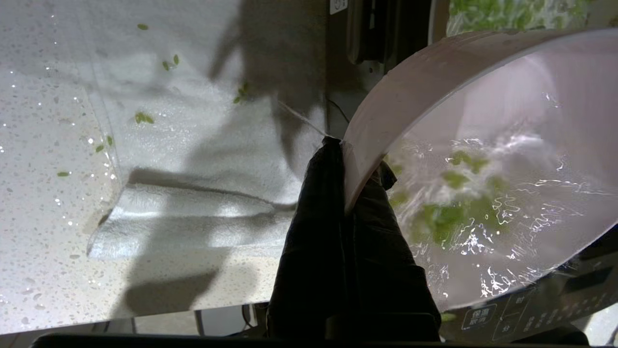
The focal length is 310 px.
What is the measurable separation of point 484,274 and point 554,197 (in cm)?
5.1

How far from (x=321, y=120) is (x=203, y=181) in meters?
0.133

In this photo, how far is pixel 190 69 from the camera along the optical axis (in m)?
0.275

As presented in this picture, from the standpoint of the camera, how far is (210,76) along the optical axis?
0.281 metres

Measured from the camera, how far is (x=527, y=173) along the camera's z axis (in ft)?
0.495

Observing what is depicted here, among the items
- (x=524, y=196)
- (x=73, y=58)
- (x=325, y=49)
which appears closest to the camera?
(x=524, y=196)

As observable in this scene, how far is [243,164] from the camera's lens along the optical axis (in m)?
0.318

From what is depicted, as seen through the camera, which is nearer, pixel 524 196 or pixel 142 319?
pixel 524 196

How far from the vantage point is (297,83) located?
0.999ft

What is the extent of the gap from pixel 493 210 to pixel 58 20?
1.047 ft

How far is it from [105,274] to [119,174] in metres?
0.109

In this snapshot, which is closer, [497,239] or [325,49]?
[497,239]

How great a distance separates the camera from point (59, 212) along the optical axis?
0.285 m

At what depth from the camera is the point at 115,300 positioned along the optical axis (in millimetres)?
332

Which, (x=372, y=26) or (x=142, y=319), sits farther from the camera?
(x=142, y=319)

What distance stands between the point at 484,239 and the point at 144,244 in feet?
0.912

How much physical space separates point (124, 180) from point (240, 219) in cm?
11.1

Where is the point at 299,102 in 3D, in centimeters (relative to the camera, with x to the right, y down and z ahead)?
(-0.9, -7.7, 31.2)

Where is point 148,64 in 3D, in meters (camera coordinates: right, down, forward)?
(-0.132, -0.097, 0.264)

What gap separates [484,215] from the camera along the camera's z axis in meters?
0.162

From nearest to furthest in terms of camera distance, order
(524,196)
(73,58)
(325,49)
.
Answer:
(524,196), (73,58), (325,49)

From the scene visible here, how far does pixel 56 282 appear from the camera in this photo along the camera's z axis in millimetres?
306

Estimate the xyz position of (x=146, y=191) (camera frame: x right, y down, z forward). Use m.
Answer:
(-0.149, 0.009, 0.293)
